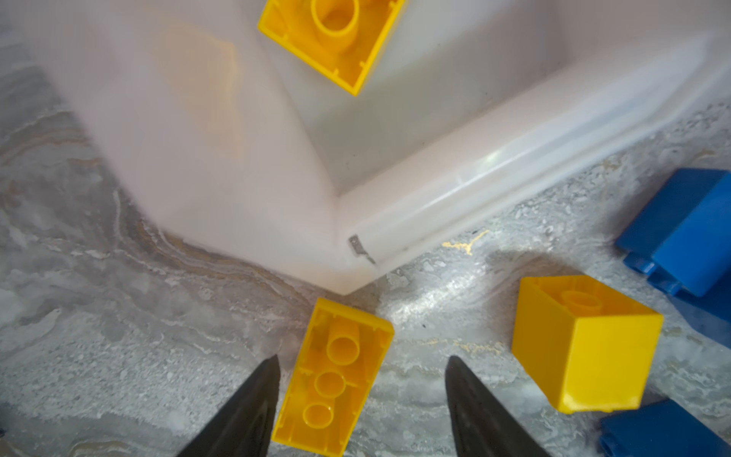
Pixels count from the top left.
Question: With y growing downward, would a filter keeping objects whose y is greater than the y of the blue brick near (666, 235) keep the yellow lego near (587, 334)?
Answer: yes

Question: With a left-right mirroring error, which side of the gripper would the yellow lego near (587, 334) show up on in the camera image, right or left?
Answer: left

